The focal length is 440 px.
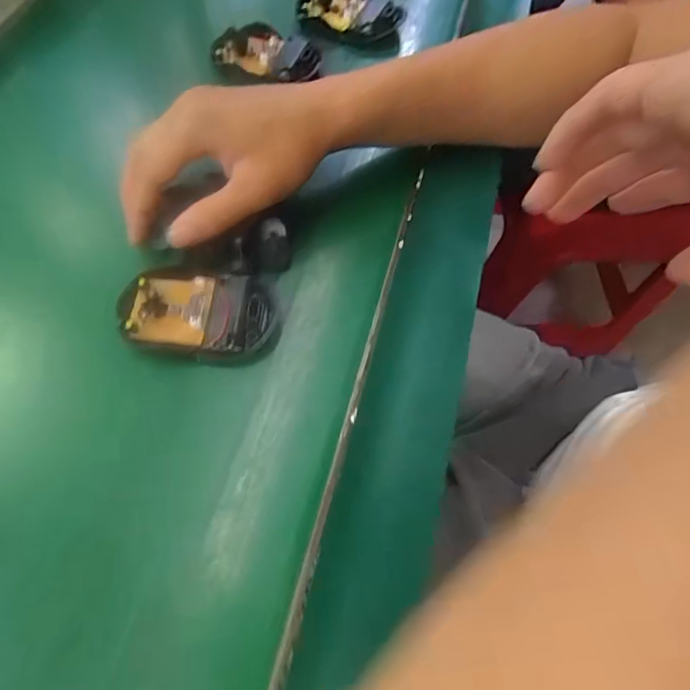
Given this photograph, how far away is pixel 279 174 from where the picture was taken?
25.2 cm

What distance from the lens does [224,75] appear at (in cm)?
34.8

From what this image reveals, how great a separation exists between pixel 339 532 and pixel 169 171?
21.8 cm

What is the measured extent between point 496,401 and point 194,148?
32.9cm

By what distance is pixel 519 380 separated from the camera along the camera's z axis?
16.89 inches

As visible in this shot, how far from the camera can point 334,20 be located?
0.39 metres

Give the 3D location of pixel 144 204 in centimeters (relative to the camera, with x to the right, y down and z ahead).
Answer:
(-12.1, -8.4, 25.4)

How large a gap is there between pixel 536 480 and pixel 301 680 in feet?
0.86

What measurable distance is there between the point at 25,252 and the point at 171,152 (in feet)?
2.59

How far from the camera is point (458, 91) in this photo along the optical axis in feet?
0.92

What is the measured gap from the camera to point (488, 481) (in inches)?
14.41

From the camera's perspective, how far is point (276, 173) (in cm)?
25.0

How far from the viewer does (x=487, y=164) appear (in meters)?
0.34

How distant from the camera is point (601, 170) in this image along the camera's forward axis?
0.20 meters

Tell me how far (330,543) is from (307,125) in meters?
0.23

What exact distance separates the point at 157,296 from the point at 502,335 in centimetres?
35.2

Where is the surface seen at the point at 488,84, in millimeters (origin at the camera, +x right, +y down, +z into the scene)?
(84, -156, 285)

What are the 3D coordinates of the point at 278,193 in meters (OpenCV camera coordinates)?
(-0.041, -0.088, 0.259)
